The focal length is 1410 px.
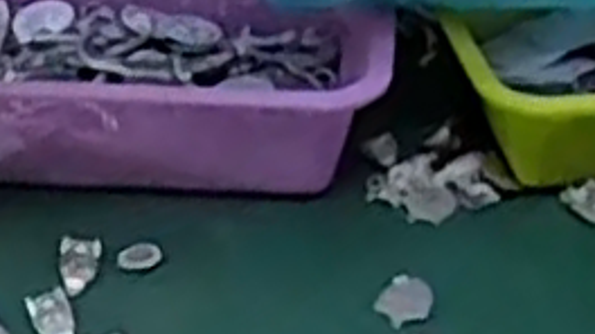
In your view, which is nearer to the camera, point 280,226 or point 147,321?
point 147,321

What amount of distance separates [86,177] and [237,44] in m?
0.166

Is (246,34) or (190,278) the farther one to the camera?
(246,34)

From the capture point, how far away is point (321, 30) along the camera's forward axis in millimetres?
879

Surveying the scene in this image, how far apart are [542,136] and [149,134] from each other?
0.208 meters

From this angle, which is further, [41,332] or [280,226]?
[280,226]

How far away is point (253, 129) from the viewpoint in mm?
756

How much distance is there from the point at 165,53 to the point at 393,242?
205 millimetres

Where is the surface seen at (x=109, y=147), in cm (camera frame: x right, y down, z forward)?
(-10.0, -1.0, 75.5)

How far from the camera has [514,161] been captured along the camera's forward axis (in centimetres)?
76.0

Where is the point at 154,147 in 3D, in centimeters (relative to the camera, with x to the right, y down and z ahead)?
(-7.6, -1.0, 75.8)

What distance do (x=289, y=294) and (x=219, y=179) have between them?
0.285 feet

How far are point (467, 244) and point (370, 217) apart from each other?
56mm

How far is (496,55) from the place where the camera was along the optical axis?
81.2cm

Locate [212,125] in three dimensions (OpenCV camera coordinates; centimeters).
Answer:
(-4.5, -2.2, 75.9)

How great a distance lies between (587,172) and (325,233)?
0.139 metres

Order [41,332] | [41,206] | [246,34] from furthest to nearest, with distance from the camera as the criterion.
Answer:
1. [246,34]
2. [41,206]
3. [41,332]

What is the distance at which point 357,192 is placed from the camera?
2.522 ft

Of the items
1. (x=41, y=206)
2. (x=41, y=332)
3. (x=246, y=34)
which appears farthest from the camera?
(x=246, y=34)

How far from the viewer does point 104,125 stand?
75.6 cm

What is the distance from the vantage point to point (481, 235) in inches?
29.09

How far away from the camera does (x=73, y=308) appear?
26.95 inches

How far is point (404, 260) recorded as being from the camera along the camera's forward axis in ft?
2.357
